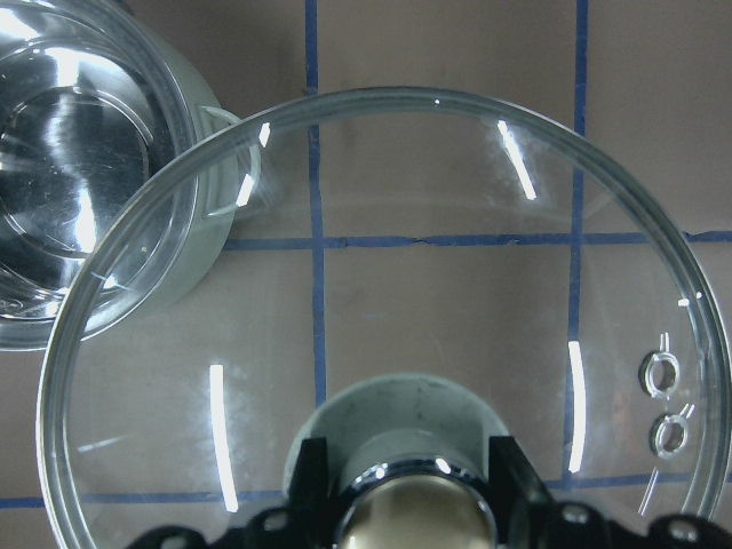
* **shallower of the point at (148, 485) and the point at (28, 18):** the point at (28, 18)
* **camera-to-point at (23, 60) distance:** 39.4cm
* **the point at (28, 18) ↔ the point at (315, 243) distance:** 26.2cm
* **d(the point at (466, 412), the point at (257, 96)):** 38.4cm
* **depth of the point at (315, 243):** 47.8cm
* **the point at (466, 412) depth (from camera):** 15.3cm
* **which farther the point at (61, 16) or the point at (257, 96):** the point at (257, 96)
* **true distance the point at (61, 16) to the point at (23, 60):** 7.4cm
